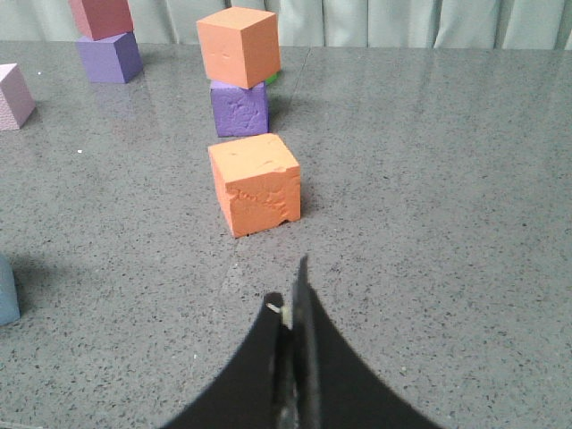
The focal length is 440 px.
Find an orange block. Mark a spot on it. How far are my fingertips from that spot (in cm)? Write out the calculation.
Where the fingertips would meet: at (294, 325), depth ≈ 11.7 cm
Orange block: at (255, 169), depth ≈ 35.2 cm
Ahead = object depth - fingertip depth = 35.2 - 11.7 = 23.5 cm
Right of the fingertips ≈ -2.5 cm
Down from the fingertips ≈ -6.0 cm
Total distance = sqrt(ahead^2 + right^2 + down^2) = sqrt(23.5^2 + (-2.5)^2 + (-6.0)^2) = 24.4 cm
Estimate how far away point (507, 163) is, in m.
0.443
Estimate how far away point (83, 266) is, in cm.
36.0
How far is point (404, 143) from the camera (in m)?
0.482
